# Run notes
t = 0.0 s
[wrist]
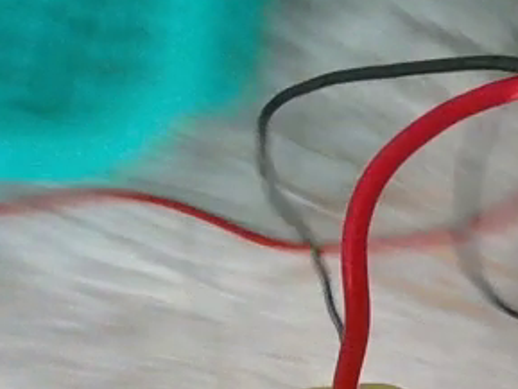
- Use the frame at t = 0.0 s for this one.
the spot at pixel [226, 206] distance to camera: 10.5 in
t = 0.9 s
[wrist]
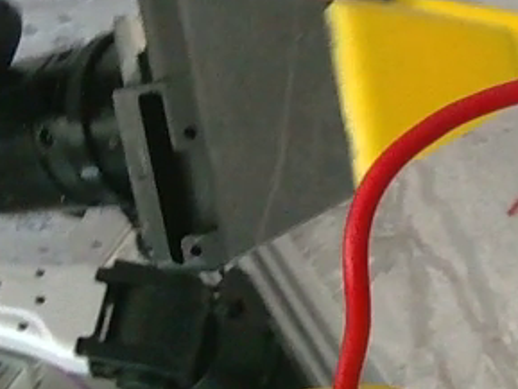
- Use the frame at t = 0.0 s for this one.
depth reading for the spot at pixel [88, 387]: 11.2 in
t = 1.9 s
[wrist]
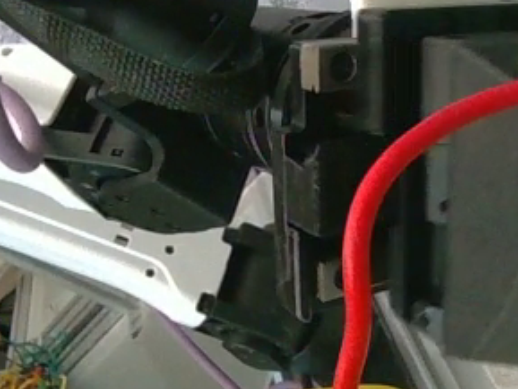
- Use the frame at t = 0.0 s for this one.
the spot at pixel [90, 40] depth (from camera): 11.7 in
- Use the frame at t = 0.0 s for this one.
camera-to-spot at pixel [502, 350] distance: 8.7 in
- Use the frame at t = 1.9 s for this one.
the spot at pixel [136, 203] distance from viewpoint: 10.4 in
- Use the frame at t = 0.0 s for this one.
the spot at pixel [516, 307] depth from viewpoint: 8.7 in
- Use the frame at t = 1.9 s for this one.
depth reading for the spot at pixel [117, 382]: 32.0 in
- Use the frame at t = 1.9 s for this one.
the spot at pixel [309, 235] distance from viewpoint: 5.8 in
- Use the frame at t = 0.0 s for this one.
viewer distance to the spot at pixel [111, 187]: 11.4 in
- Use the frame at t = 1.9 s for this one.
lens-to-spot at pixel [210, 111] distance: 8.0 in
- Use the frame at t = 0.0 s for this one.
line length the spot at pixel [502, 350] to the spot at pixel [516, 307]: 0.6 in
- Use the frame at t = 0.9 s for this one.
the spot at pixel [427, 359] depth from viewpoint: 17.6 in
